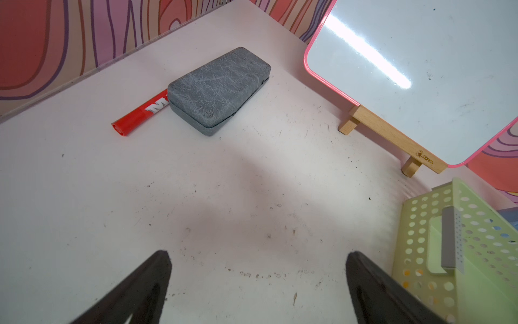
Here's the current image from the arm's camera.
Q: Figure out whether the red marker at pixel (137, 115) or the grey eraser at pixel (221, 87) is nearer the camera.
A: The red marker, by the look of it.
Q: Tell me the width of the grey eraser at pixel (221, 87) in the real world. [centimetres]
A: I'd estimate 7.3 cm.
